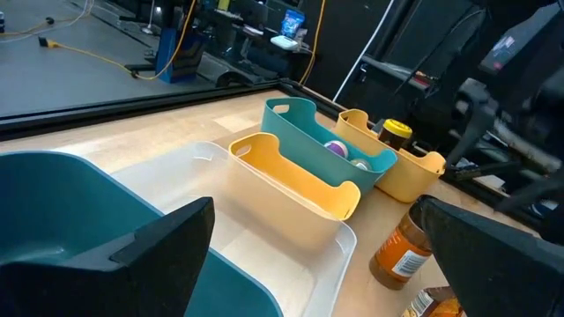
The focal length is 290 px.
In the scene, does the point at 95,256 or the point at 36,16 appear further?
the point at 36,16

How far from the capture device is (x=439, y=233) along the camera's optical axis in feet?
0.31

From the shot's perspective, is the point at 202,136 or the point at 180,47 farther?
the point at 180,47

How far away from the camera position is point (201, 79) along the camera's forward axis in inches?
122.77

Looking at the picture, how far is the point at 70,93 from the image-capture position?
1.98 metres

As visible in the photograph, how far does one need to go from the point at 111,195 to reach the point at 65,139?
19.7 centimetres

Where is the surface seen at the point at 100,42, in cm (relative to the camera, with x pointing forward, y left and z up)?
(292.4, 191.0, 123.1)

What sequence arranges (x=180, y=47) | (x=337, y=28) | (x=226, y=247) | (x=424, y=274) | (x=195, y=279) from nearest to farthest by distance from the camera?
(x=195, y=279) → (x=226, y=247) → (x=424, y=274) → (x=337, y=28) → (x=180, y=47)

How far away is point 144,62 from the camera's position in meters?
2.90

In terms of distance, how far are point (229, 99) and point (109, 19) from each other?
13.024ft

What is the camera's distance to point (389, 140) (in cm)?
49.0

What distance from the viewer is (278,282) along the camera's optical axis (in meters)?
0.27

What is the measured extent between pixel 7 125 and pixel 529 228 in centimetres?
92.8

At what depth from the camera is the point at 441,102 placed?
24.56 inches

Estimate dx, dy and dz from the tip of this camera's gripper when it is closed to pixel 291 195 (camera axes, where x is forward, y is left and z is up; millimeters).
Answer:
(179, 3, -16)

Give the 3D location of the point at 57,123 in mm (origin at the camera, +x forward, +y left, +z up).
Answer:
(331, 266, 44)

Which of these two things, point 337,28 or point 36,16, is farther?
point 36,16

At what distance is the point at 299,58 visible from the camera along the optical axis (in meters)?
2.37

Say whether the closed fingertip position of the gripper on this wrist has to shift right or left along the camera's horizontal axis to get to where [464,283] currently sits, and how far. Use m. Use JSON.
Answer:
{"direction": "right", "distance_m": 0.043}

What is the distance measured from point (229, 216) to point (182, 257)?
24.0 cm

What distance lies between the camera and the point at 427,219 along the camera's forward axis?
0.335 ft

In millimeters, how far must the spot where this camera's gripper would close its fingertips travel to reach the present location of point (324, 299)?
142

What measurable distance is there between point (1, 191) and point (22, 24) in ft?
11.67

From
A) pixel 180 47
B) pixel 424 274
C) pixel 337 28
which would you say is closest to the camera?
pixel 424 274

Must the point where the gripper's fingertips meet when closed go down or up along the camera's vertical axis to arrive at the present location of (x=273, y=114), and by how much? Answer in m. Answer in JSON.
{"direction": "up", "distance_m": 0.084}

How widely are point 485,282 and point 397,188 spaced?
443 millimetres

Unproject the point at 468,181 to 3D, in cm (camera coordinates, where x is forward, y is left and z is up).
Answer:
(68.8, -44.7, -5.0)
